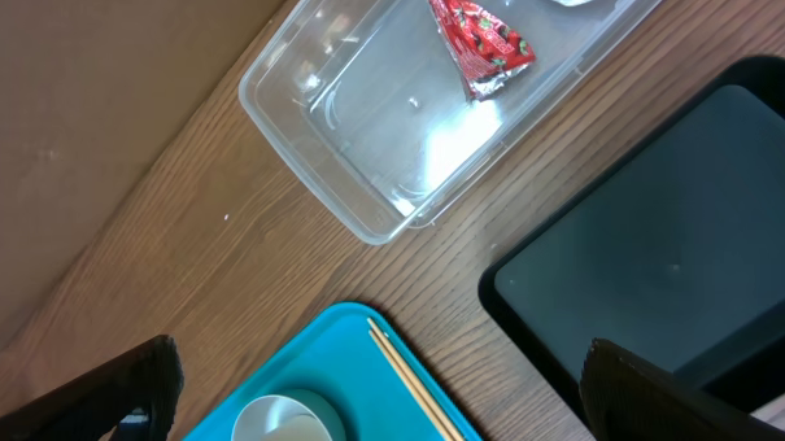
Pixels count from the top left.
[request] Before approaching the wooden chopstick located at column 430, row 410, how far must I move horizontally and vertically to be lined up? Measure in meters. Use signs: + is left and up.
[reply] -0.047, -0.273
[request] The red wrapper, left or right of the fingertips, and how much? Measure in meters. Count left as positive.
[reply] -0.094
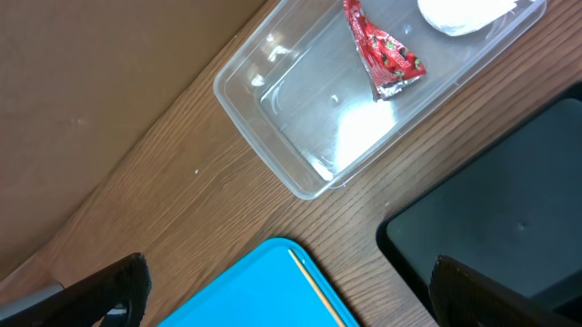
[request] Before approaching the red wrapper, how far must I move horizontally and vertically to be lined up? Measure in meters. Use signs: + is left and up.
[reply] -0.128, 0.028
